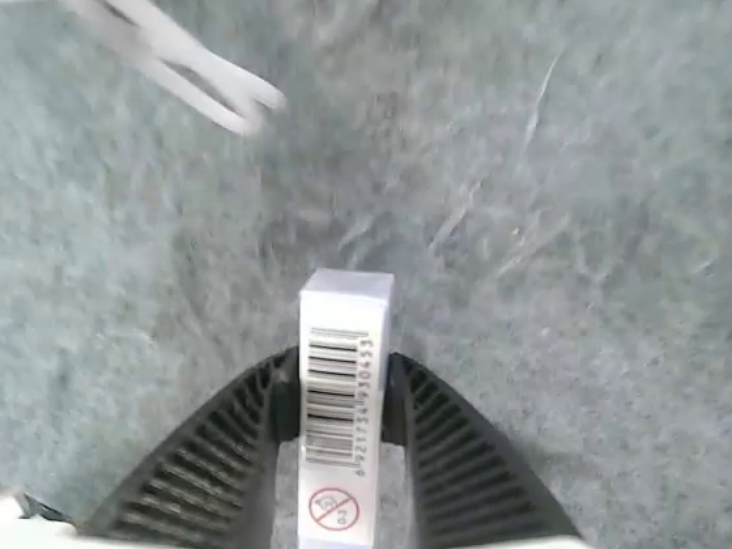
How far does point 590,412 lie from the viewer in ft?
0.830

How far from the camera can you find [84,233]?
11.22 inches

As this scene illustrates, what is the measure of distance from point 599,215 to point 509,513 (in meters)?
0.193

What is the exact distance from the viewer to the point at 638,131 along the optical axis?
0.249m

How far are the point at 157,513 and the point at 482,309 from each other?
7.58 inches

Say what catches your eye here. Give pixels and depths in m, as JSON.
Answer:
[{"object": "small white eraser box", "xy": [343, 350], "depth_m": 0.121}]

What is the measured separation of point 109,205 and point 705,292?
27.0 centimetres

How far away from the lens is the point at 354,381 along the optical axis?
0.401 ft

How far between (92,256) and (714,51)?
292 mm

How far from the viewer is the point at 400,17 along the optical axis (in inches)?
10.30

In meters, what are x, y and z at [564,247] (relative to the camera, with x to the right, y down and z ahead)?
(0.086, -0.012, 0.254)

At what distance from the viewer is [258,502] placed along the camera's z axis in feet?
0.298

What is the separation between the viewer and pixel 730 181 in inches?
9.63

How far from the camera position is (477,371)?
10.22 inches

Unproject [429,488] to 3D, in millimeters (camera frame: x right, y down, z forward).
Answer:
(10, 34, 93)
